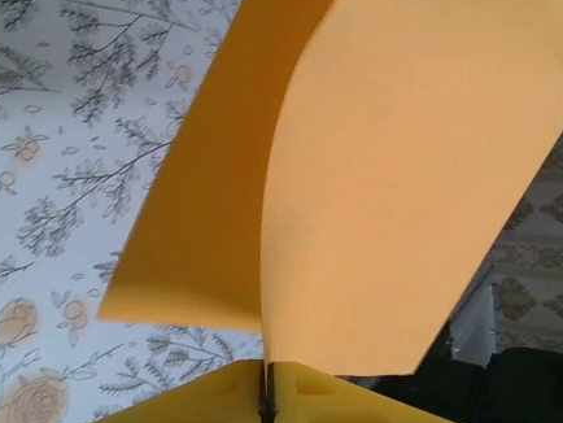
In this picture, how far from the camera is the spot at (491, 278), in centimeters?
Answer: 75.3
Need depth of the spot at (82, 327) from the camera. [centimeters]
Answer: 22.3
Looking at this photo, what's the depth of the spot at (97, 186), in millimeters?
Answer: 227
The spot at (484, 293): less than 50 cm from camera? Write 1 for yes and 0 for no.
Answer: 0
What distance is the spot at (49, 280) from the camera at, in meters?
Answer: 0.210
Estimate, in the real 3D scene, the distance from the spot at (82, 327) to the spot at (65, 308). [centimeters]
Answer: 1.3
